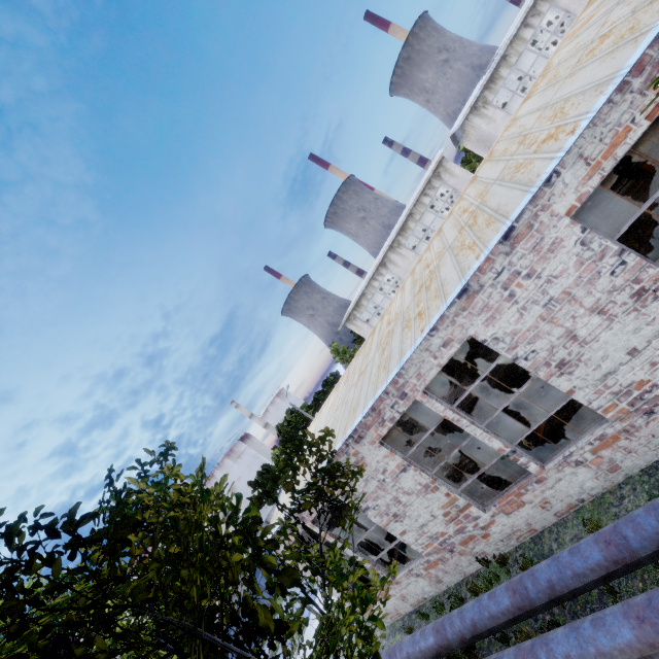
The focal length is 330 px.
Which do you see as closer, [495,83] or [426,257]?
[426,257]

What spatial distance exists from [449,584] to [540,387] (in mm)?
6690

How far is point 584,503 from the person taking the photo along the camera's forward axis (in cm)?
725

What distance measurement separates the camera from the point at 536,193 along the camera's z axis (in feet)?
17.8

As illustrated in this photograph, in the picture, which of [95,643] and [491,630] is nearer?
[95,643]

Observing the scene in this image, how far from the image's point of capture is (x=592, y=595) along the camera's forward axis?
19.9 ft

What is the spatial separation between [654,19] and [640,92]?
2.95 ft

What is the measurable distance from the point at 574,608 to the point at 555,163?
26.2 feet

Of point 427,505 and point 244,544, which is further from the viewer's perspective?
point 244,544

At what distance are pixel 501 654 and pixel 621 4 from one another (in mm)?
11623

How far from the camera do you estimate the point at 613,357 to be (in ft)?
19.6

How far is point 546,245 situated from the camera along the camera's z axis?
5.66 m

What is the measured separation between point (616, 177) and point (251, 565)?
1805 centimetres

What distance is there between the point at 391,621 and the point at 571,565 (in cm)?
861

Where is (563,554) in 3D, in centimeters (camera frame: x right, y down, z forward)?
(395, 380, 556)

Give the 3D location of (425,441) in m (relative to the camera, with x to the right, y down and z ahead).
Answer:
(5.15, 5.98, 17.62)

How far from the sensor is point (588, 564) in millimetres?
5176

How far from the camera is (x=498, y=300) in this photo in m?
6.23

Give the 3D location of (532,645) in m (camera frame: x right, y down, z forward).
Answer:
(3.19, 4.95, 5.17)

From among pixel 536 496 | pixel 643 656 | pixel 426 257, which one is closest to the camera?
pixel 643 656

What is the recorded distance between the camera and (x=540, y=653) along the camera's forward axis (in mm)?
5000

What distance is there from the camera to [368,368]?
1053cm

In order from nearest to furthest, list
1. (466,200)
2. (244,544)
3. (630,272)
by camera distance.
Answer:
1. (630,272)
2. (466,200)
3. (244,544)
